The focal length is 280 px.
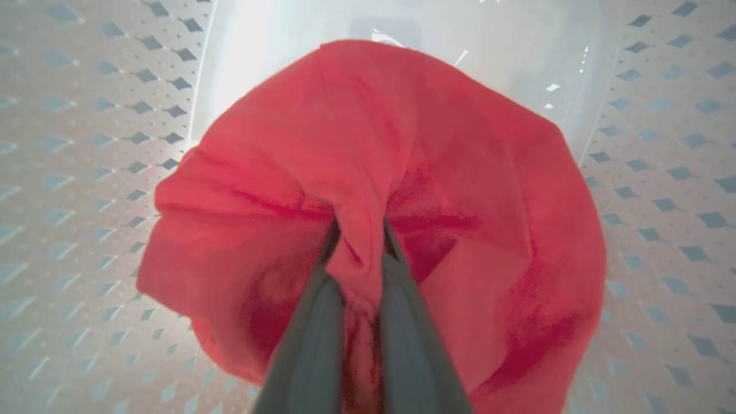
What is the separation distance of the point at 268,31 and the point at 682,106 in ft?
0.581

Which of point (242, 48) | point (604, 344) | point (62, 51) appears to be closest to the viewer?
point (62, 51)

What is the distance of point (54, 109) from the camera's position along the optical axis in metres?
0.087

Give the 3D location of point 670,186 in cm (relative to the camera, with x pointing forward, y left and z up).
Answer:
(9.3, -10.4, 0.4)

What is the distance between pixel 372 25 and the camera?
148 millimetres

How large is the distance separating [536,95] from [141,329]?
0.232 meters

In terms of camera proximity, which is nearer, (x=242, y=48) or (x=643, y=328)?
(x=643, y=328)

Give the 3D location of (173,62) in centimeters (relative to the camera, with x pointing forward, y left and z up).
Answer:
(12.7, 9.0, 6.3)

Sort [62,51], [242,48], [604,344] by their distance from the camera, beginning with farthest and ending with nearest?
[242,48] → [604,344] → [62,51]

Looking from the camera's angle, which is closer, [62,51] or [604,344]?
[62,51]

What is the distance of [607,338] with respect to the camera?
106 mm

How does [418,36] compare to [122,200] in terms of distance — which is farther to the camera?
[418,36]

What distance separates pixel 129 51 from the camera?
107mm

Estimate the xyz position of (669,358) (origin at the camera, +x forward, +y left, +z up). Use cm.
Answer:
(8.3, -9.6, -5.1)

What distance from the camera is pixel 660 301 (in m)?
0.090

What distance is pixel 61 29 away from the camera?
3.22 inches

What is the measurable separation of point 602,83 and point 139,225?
223 mm

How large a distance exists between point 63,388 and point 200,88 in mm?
141

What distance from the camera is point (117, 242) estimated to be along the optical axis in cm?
12.3

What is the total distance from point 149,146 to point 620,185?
0.207 meters

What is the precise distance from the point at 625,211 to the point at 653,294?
0.105 feet

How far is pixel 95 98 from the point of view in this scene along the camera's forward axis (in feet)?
0.327

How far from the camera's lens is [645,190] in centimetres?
10.1
